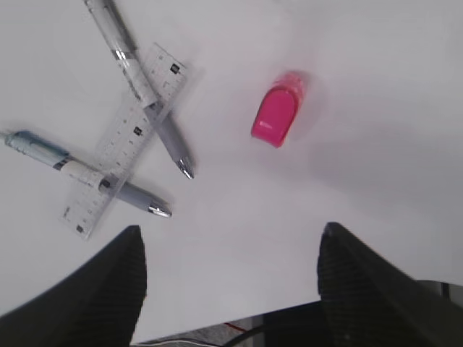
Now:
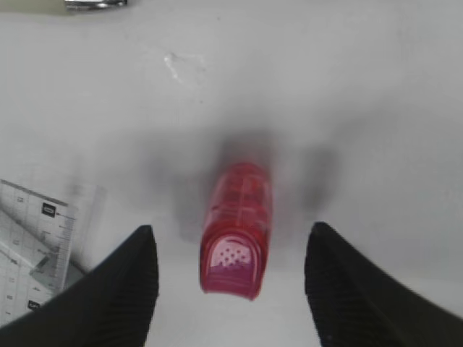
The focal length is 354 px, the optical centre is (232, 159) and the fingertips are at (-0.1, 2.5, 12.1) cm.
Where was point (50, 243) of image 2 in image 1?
[166, 91]
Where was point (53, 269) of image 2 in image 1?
[160, 108]
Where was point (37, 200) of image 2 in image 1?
[171, 61]
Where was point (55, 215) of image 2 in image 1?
[177, 73]
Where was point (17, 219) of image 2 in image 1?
[153, 69]
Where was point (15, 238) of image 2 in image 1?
[146, 82]
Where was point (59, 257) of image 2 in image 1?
[167, 101]
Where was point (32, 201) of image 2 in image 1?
[167, 60]
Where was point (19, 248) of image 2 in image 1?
[146, 89]
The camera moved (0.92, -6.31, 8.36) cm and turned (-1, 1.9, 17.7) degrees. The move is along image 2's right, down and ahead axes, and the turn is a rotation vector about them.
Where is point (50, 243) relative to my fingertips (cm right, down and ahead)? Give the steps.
Match in image 1: (166, 91)
Lens distortion: small
With the camera's turn undone = (166, 91) rotated by (1, -1.9, -17.7) degrees = (135, 110)
Shift in y = 110 - 243 = -133 px
Pixels from centre = 110 - 159 = -49 px
Depth = (focal length * move down - pixels from centre * move ahead) / shift = (354 * (-6.31) - (-49) * 8.36) / (-133) = (-2233.74 - (-409.64)) / (-133) = -1824.1 / (-133) = 13.7 cm
Right of the camera = (x - centre x) * depth / focal length = (50 - 232) * 13.7 / 354 = -7.0 cm
Down from the camera = (y - centre y) * depth / focal length = (243 - 159) * 13.7 / 354 = 3.3 cm
From the fingertips = (right, down, depth) - fingertips = (-7.0, 3.3, 13.7) - (-0.1, 2.5, 12.1) = (-6.9, 0.8, 1.6) cm
Between the fingers? no
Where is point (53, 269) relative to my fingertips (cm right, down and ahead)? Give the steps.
Match in image 1: (160, 108)
Lens distortion: small
With the camera's turn undone = (160, 108) rotated by (1, -1.9, -17.7) degrees = (134, 128)
Shift in y = 128 - 269 = -141 px
Pixels from centre = 128 - 159 = -31 px
Depth = (focal length * move down - pixels from centre * move ahead) / shift = (354 * (-6.31) - (-31) * 8.36) / (-141) = (-2233.74 - (-259.16)) / (-141) = -1974.58 / (-141) = 14.0 cm
Right of the camera = (x - centre x) * depth / focal length = (53 - 232) * 14.0 / 354 = -7.1 cm
Down from the camera = (y - centre y) * depth / focal length = (269 - 159) * 14.0 / 354 = 4.4 cm
From the fingertips = (right, down, depth) - fingertips = (-7.1, 4.4, 14.0) - (-0.1, 2.5, 12.1) = (-7.0, 1.9, 1.9) cm
Between the fingers? no
